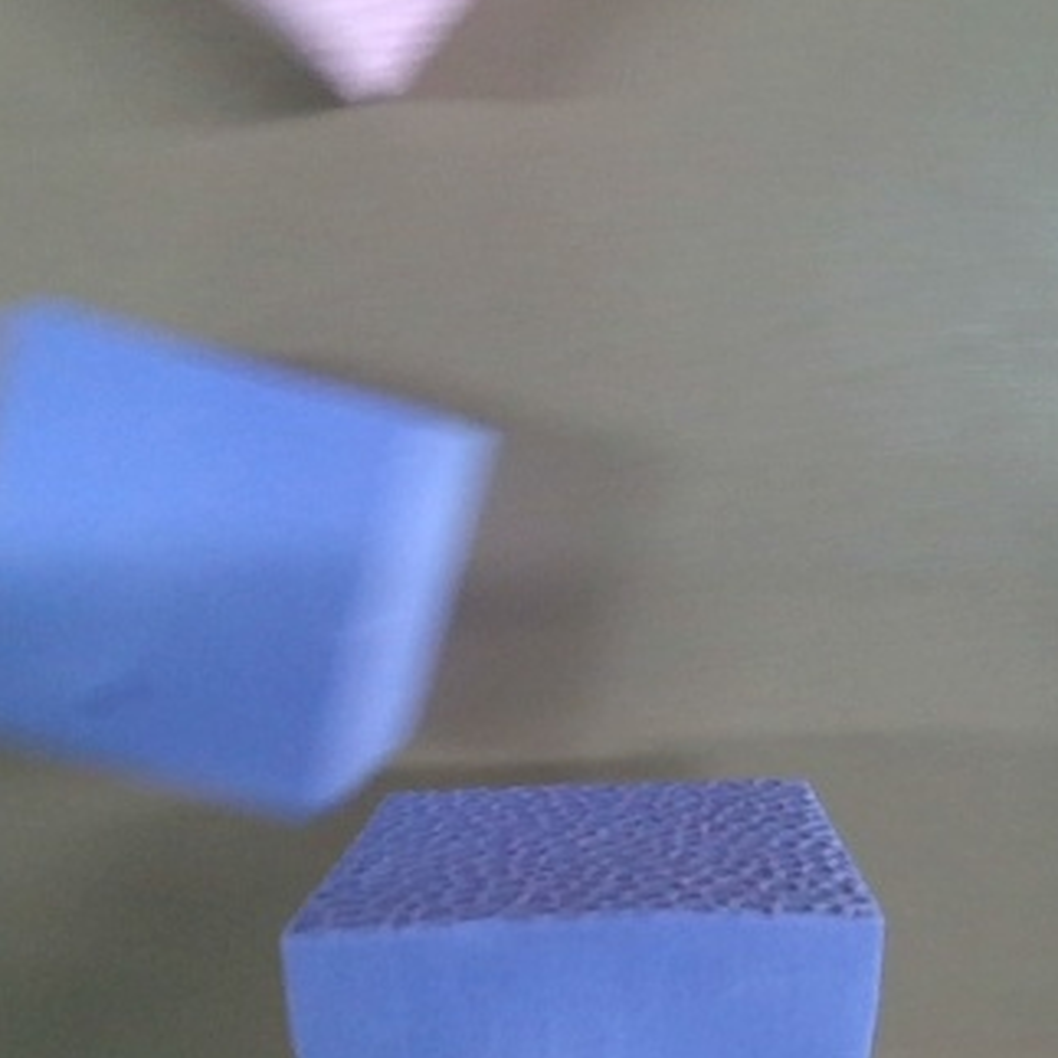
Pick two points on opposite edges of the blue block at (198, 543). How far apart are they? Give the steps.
Physical size ≈ 6.1 cm
Endpoints: (136, 776), (248, 362)
Size in pixels = sqrt((248 - 136)^2 + (776 - 362)^2) = 429 px
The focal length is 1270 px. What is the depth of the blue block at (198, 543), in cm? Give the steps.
Depth = focal length * physical size / size in pixels = 1270 * 6.1 / 429 = 18.1 cm
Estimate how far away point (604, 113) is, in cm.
22.5
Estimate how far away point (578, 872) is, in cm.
14.6
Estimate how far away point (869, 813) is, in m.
0.243
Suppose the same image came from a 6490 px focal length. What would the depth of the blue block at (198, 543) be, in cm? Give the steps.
Depth = focal length * physical size / size in pixels = 6490 * 6.1 / 429 = 92.3 cm
